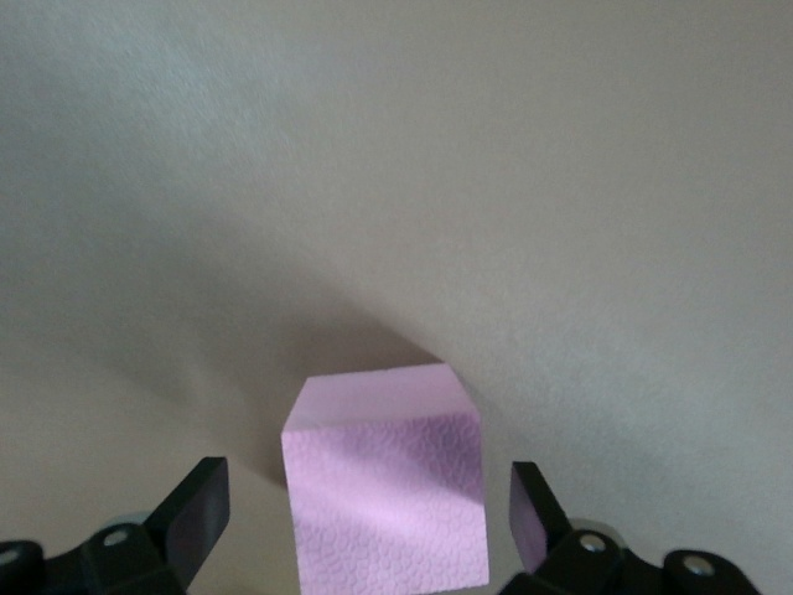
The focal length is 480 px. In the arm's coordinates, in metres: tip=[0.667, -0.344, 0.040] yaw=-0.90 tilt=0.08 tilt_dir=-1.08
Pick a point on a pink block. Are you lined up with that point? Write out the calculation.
Pink block: at (384, 445)
Spot straight below the gripper: (370, 484)
Offset right in the picture ≈ 0.004 m
Offset up in the picture ≈ 0.021 m
Picture right, in the arm's axes = (cos(yaw), sin(yaw)) = (cos(-0.90), sin(-0.90)) = (0.622, -0.783)
Picture up, in the arm's axes = (-sin(yaw), cos(yaw)) = (0.783, 0.622)
Move = offset right · picture right + offset up · picture up = 0.004 · (0.622, -0.783) + 0.021 · (0.783, 0.622) = (0.019, 0.010) m
New position = tip + move = (0.667, -0.344) + (0.019, 0.010) = (0.686, -0.334) m
Length of the move = √(0.019² + 0.010²) = 0.021 m
Lined up (within 0.02 m)? 0.021 ≥ 0.02, so no
